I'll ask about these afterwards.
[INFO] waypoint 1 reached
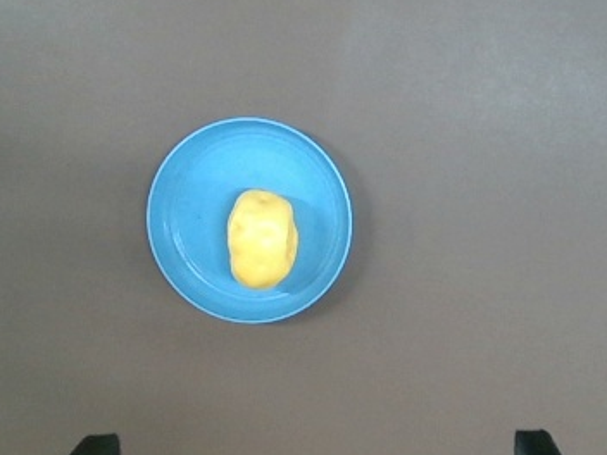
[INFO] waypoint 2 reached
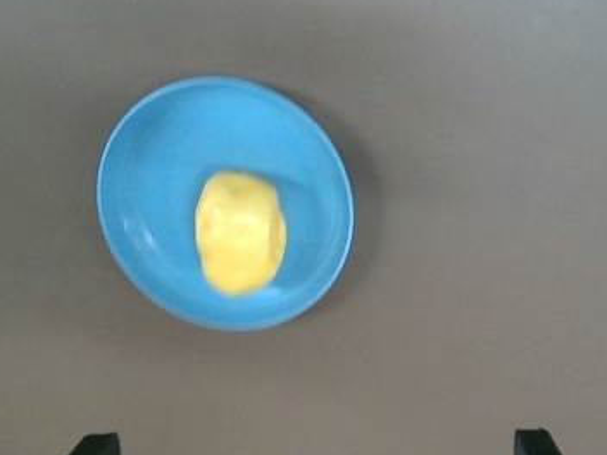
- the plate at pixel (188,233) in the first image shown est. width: 7.8in
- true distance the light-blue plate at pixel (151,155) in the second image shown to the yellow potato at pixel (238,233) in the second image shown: 4.0in
